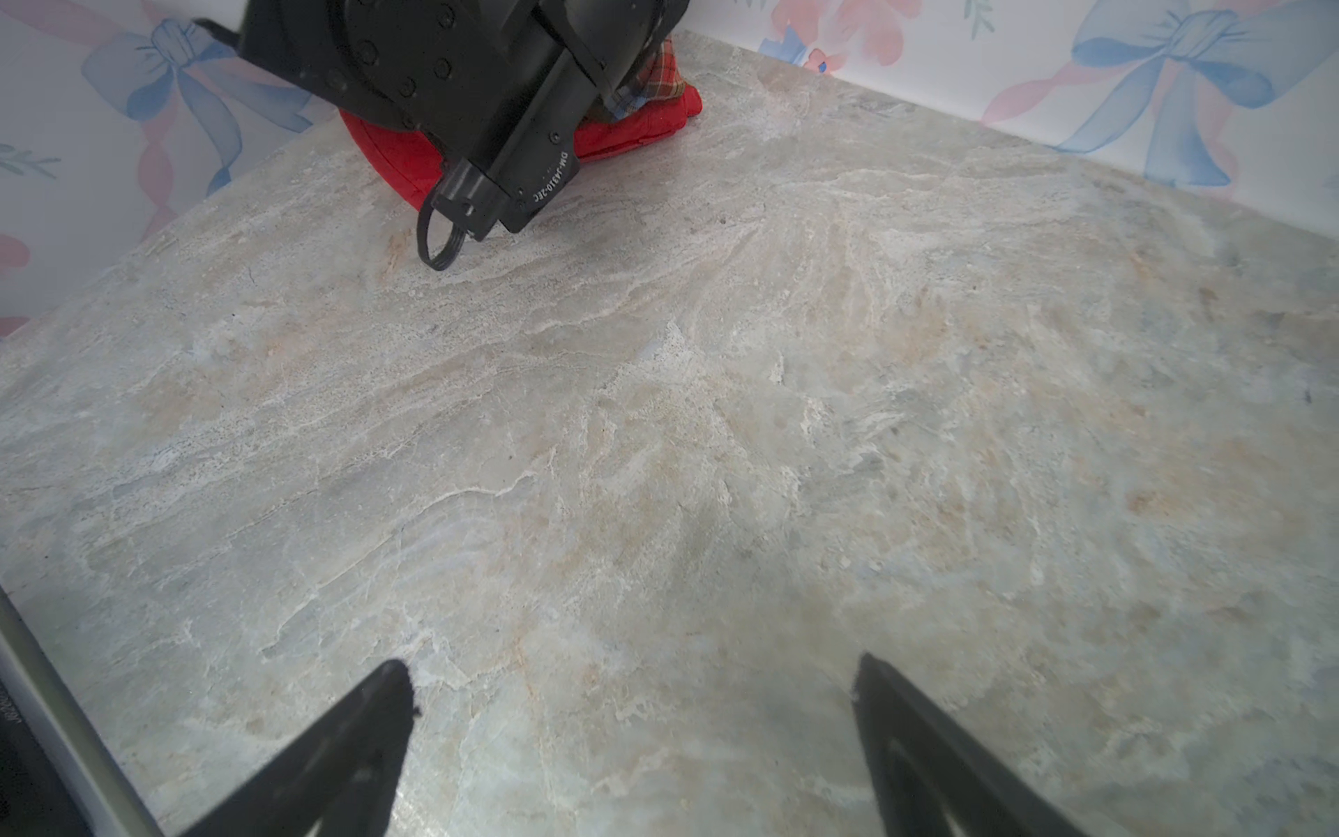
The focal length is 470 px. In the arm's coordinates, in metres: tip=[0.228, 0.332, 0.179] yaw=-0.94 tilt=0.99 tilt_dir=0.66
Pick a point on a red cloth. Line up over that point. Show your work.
Red cloth: at (662, 117)
Where the gripper would land: (649, 695)
Error right in the image ≈ 0.023 m
Error up in the image ≈ 0.412 m
Image right, in the arm's axes = (cos(yaw), sin(yaw)) = (cos(-0.94), sin(-0.94)) = (0.590, -0.808)
Image up, in the arm's axes = (-sin(yaw), cos(yaw)) = (0.808, 0.590)
Move = error right × image right + error up × image up = 0.023 × (0.590, -0.808) + 0.412 × (0.808, 0.590) = (0.346, 0.224) m
New position = tip + move = (0.228, 0.332) + (0.346, 0.224) = (0.574, 0.556) m
Distance to move = √(0.346² + 0.224²) = 0.412 m
Lined up already (within 0.02 m)? 0.412 ≥ 0.02, so no
